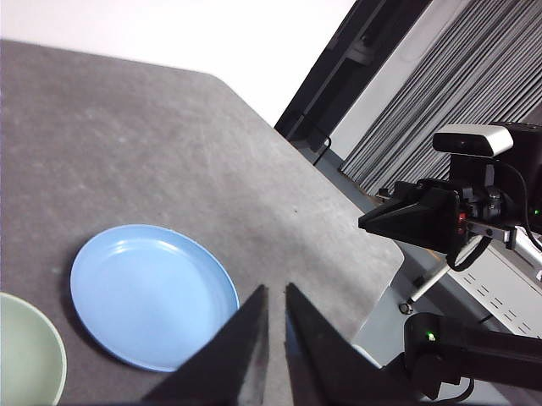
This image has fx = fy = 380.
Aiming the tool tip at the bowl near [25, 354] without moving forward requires 21.0 cm left and 15.9 cm down.
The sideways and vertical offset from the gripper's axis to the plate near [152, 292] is 15.0 cm left and 18.8 cm down.
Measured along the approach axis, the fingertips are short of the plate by 28.6 cm.
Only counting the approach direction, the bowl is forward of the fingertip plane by 15.0 cm.
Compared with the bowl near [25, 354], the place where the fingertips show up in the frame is higher.
